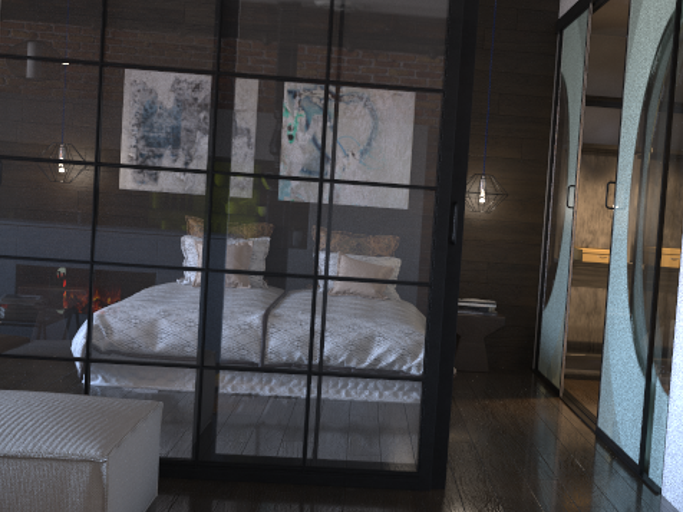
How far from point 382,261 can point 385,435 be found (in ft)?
2.24

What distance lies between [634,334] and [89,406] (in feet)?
8.72

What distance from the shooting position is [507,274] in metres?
9.17

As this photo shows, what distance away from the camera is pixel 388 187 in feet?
16.2

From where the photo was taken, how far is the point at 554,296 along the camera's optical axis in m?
8.31

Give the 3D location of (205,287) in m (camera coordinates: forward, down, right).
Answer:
(4.97, 0.12, -0.51)

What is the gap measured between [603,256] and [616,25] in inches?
61.9

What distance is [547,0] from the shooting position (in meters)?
9.09

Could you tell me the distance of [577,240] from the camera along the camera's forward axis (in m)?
9.14

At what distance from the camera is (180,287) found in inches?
196

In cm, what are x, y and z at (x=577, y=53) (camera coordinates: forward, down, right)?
(805, -129, 150)

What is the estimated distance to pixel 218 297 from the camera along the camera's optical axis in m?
4.98

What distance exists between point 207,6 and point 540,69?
4.61 metres

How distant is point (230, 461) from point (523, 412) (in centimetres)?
256

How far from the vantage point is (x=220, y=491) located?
4.82 m

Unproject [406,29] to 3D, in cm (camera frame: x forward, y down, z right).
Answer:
(493, -87, 25)

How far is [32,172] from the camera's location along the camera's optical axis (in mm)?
4975

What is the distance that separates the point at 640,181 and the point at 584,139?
10.7 ft
